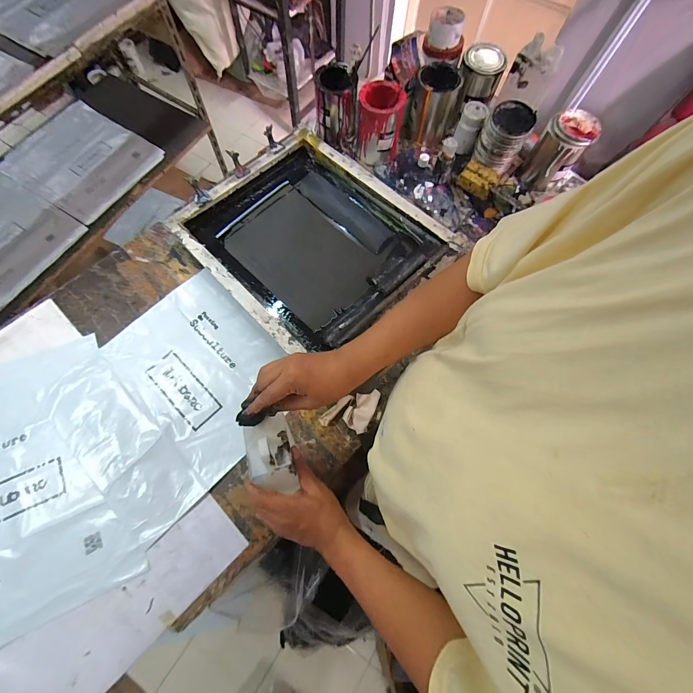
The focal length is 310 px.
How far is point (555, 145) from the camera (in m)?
0.725
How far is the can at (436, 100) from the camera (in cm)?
81.6
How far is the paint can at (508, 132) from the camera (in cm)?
77.5
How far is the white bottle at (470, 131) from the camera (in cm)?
82.5
